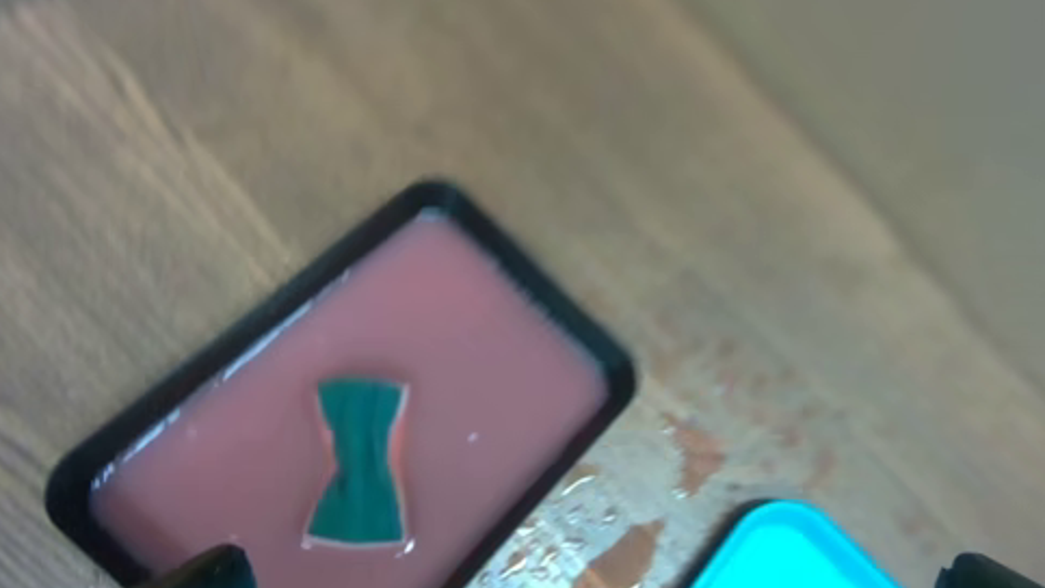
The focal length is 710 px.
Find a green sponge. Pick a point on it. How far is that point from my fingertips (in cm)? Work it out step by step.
Where the fingertips would meet: at (590, 586), depth ≈ 9.5 cm
Green sponge: at (358, 517), depth ≈ 39.0 cm
Ahead = object depth − fingertip depth = 39.0 − 9.5 = 29.5 cm
Right of the fingertips ≈ -13.2 cm
Down from the fingertips ≈ 6.7 cm
Total distance = √(ahead² + right² + down²) = √(29.5² + (-13.2)² + 6.7²) = 33.0 cm
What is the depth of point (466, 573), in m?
0.401
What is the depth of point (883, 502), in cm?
50.8
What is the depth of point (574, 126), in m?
0.513
